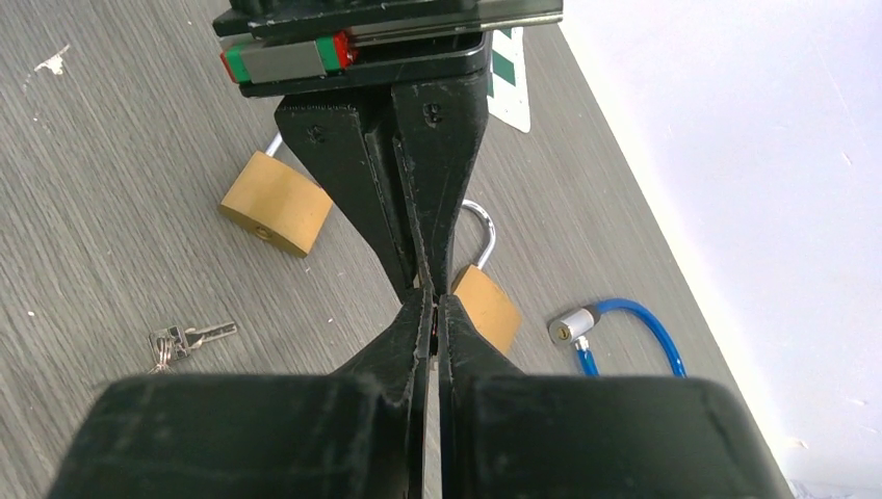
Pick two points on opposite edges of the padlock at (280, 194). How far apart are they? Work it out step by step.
Real size ≈ 5.5 cm
Edges: (244, 169), (323, 224)
Size in pixels = sqrt((323 - 244)^2 + (224 - 169)^2) = 96 px
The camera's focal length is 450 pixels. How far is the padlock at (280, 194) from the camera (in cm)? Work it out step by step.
Depth = focal length * real size / size in pixels = 450 * 5.5 / 96 = 25.8 cm
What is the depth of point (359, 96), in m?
0.11
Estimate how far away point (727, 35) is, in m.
0.55
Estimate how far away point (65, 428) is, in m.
0.19
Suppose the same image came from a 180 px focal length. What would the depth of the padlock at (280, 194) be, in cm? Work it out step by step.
Depth = focal length * real size / size in pixels = 180 * 5.5 / 96 = 10.3 cm
